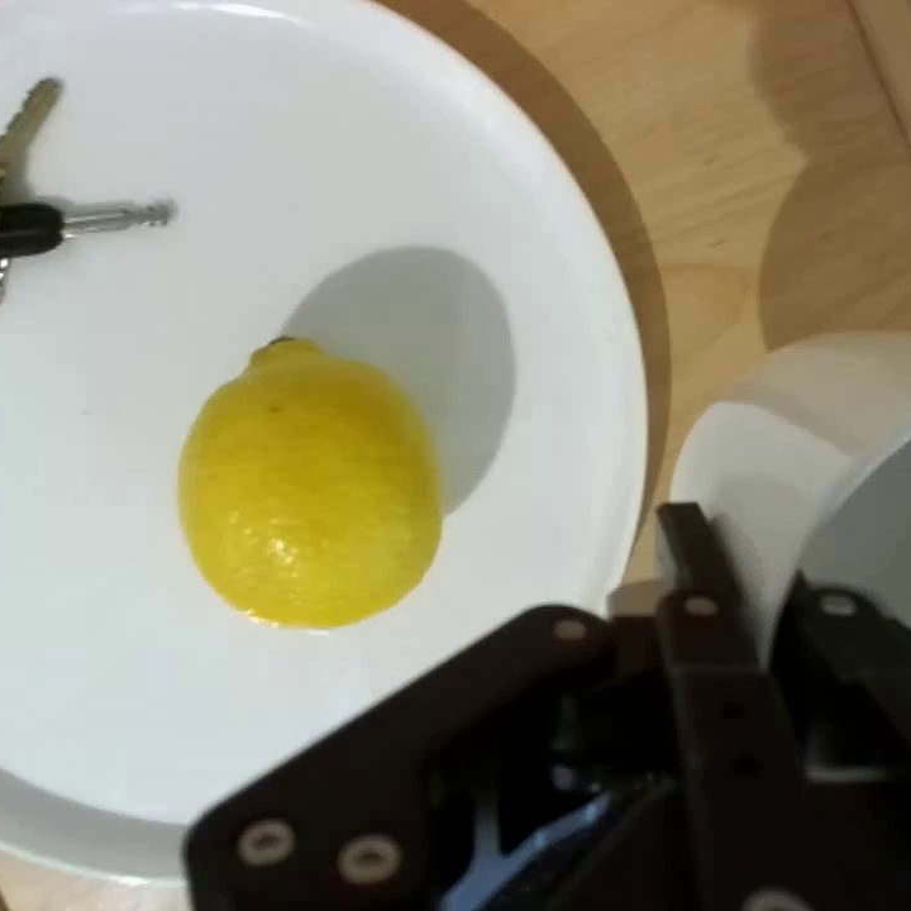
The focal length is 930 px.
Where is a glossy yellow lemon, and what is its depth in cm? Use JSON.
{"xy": [313, 489], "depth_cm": 21.8}
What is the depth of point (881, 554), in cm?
20.3
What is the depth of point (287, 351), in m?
0.239
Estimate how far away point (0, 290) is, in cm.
27.2
